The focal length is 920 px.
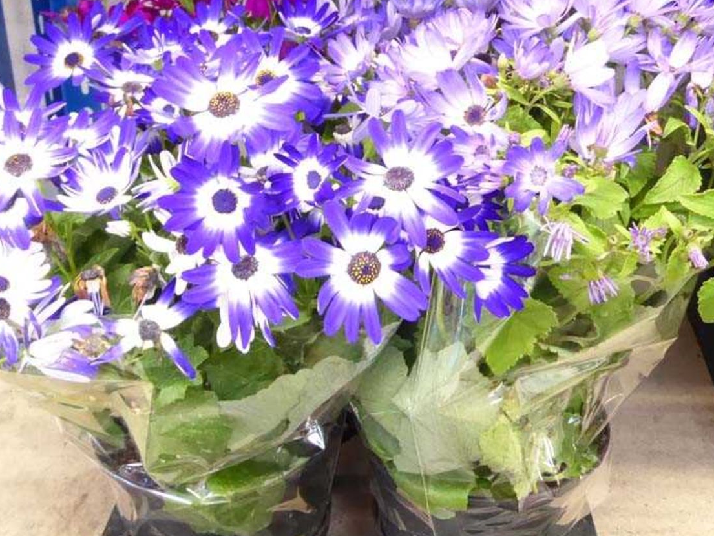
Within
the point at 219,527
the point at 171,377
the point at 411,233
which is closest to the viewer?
the point at 411,233

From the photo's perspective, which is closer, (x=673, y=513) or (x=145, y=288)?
(x=145, y=288)

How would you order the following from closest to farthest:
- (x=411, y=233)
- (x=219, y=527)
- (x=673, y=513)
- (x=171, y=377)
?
1. (x=411, y=233)
2. (x=171, y=377)
3. (x=219, y=527)
4. (x=673, y=513)

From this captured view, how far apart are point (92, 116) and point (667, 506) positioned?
54cm

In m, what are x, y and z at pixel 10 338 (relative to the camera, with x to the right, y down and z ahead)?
(-0.17, 0.03, 0.45)

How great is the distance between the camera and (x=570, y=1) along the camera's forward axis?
470mm

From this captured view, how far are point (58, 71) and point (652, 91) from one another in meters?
0.35

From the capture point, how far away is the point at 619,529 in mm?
730

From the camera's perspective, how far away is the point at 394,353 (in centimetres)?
53

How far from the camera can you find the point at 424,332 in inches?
20.2

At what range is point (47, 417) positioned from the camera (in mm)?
856

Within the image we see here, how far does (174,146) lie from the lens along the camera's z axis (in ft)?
1.74

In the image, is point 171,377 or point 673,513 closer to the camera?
point 171,377

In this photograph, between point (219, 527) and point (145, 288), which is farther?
point (219, 527)

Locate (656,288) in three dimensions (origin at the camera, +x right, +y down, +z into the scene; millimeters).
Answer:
(157, 11, 478)

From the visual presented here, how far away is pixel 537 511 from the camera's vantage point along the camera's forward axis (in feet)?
1.94

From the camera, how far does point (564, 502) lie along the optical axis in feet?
1.96

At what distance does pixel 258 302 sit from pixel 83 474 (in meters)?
0.44

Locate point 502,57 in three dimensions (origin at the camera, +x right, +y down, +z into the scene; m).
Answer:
(0.07, -0.10, 0.44)

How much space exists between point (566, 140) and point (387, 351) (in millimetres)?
177

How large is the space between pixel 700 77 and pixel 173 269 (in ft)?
0.90

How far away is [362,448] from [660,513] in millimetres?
257

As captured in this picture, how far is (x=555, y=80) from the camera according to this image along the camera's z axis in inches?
16.9
